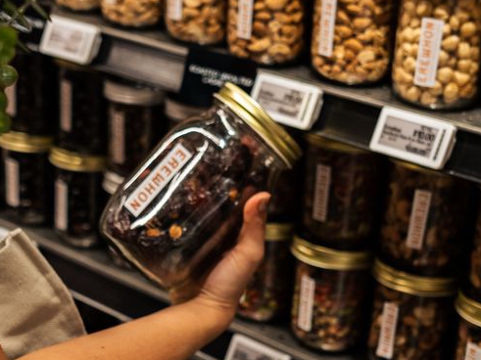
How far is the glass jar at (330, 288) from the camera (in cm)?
148.9
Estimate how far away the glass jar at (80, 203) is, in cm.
179.7
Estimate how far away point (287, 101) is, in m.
1.34
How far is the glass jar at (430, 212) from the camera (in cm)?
137.7
